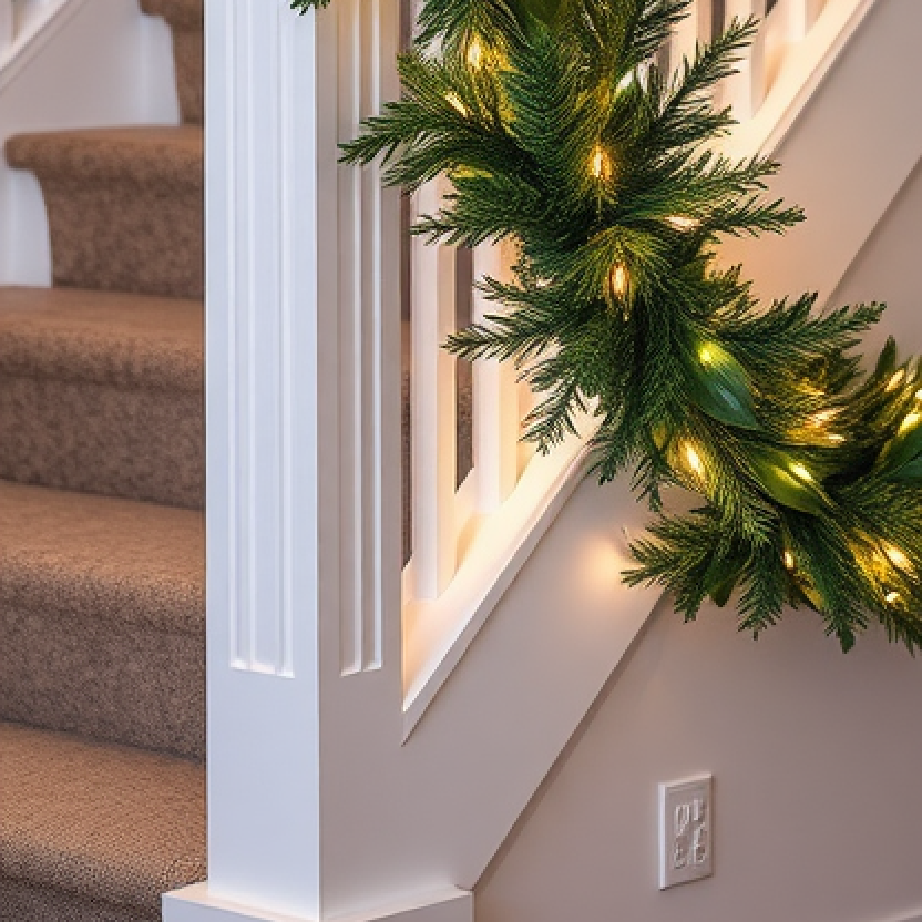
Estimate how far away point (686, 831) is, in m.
2.920
